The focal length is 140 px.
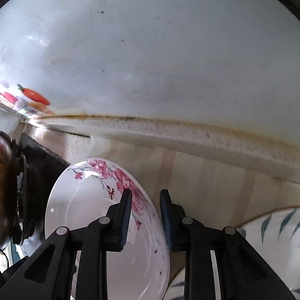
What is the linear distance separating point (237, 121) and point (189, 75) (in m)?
0.038

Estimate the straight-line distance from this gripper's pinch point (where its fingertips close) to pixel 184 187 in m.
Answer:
0.036

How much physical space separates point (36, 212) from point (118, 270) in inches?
8.45

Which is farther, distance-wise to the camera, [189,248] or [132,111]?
[132,111]

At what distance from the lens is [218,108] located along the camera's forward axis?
0.063 m

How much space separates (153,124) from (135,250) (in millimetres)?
115

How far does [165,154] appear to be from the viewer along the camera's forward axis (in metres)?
0.130

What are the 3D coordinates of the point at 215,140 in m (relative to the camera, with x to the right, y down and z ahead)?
(0.041, -0.006, 0.083)

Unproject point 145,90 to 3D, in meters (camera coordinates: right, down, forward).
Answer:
(-0.002, -0.031, 0.070)

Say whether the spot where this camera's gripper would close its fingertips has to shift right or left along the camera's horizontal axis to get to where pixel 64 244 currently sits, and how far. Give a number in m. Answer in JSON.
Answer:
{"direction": "left", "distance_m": 0.040}

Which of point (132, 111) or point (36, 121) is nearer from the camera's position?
point (132, 111)

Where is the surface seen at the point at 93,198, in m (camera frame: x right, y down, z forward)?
(-0.066, 0.057, 0.152)

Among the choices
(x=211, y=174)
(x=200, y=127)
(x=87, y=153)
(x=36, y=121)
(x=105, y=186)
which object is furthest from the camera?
(x=36, y=121)

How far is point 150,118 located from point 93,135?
0.359 feet

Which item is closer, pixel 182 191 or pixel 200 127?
pixel 200 127

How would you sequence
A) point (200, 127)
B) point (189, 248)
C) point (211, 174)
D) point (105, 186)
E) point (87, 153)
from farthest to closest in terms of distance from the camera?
point (87, 153)
point (105, 186)
point (211, 174)
point (200, 127)
point (189, 248)

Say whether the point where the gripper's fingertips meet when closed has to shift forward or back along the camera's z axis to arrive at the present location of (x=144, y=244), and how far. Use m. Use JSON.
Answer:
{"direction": "back", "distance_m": 0.021}

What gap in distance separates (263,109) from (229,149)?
36 mm

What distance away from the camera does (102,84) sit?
0.244 feet

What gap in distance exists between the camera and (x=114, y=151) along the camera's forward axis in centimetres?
16.3

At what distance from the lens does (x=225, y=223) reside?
91mm

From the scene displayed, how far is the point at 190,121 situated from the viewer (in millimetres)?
86

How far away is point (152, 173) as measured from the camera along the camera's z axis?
0.134 meters

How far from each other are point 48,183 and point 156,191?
22.6cm

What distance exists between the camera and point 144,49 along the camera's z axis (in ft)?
0.139

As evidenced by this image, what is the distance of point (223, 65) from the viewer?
37 millimetres

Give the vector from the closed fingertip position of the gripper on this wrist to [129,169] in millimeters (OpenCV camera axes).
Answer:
(-18, -21, 20)
